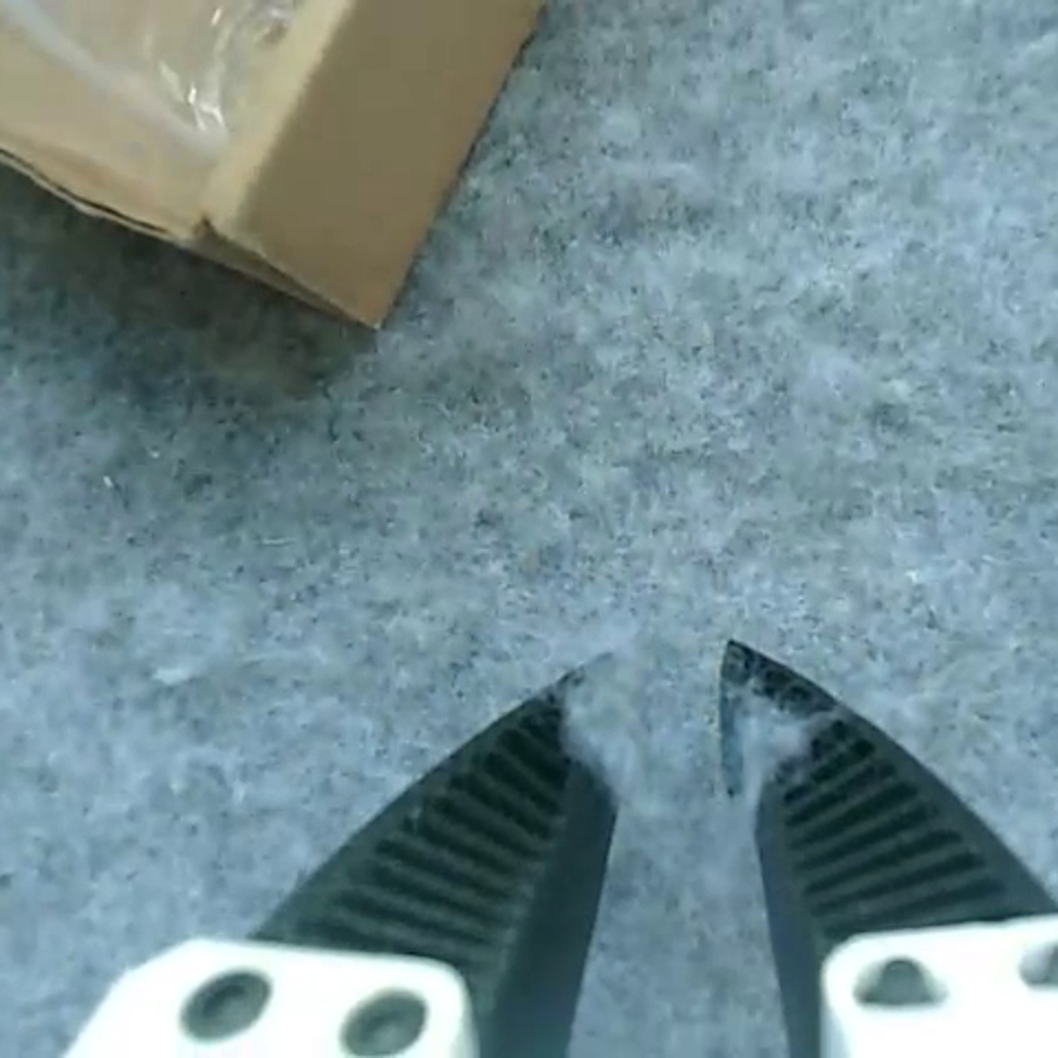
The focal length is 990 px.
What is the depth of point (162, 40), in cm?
15.0
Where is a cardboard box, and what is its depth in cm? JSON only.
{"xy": [331, 153], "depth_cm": 11.8}
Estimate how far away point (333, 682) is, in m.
0.142
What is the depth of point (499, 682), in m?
0.139
